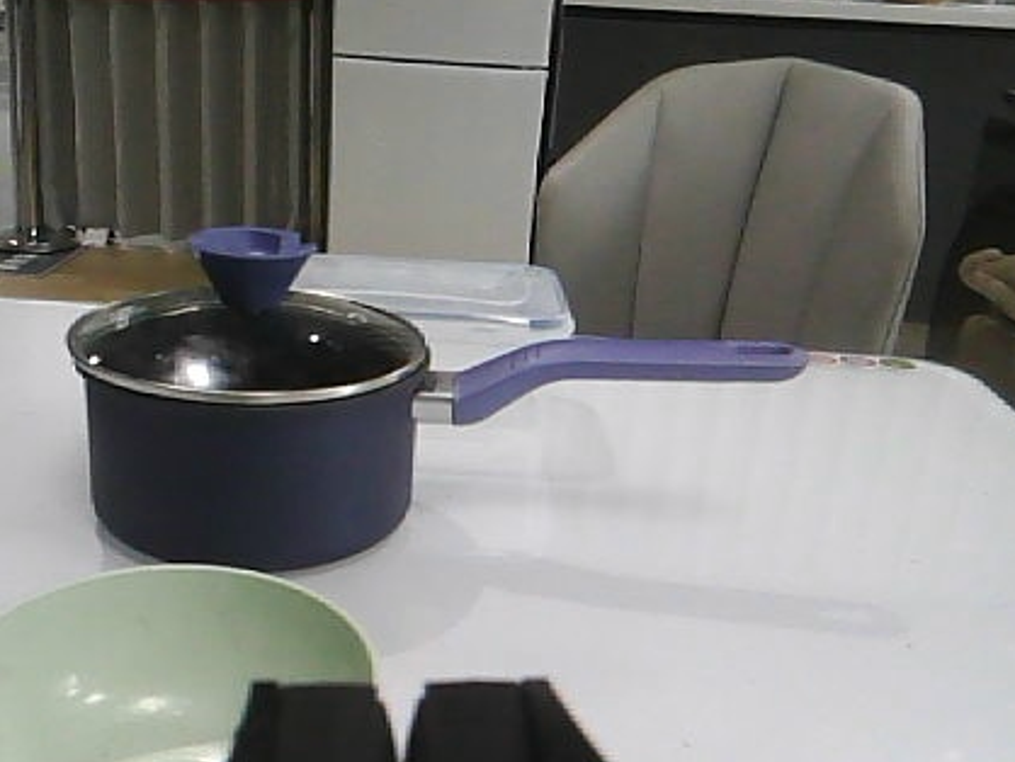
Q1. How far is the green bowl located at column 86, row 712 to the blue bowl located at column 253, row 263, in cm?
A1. It comes to 22.0 centimetres.

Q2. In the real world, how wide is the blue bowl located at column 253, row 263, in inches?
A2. About 1.8 inches, judging by the image.

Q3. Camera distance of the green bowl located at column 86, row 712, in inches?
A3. Roughly 17.3 inches.

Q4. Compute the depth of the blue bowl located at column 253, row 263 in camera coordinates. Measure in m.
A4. I'd estimate 0.553 metres.

